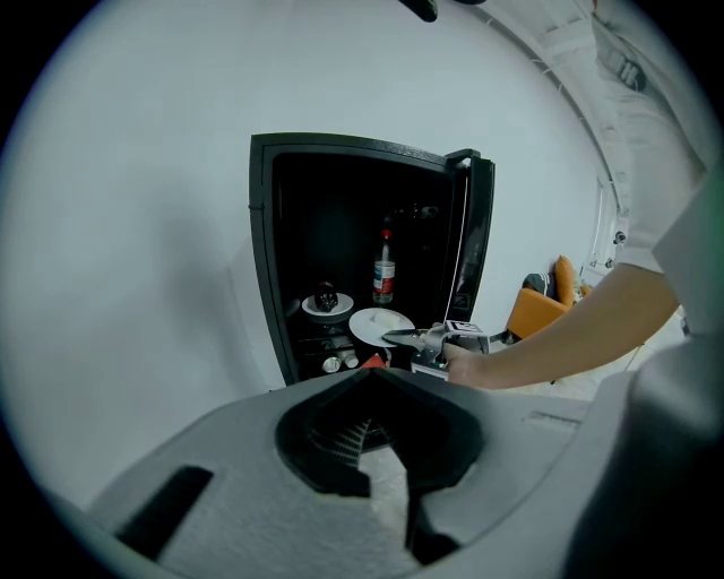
1. Which would the camera see as farther away: the point at <281, 334> or the point at <266, 172>? Reply in plain English.
The point at <281, 334>, I'd say.
2. What's the distance from my viewpoint to the point at <342, 257>? Reply in plain English.
I'd say 58.3 cm.
3. From where this photo was taken, how far away is the point at <257, 225>? Reply in plain English.
The camera is 22.2 cm from the point at <257, 225>.
4. Please report the distance between the lens and the point at <235, 304>. Reply in plain English.
Around 57.5 cm.
5. What's the distance between the point at <266, 172> and the point at <210, 217>? Reply in plain English.
I get 44.7 cm.
6. the depth at the point at <481, 319>? Reply in plain English.
That's 108.4 cm.
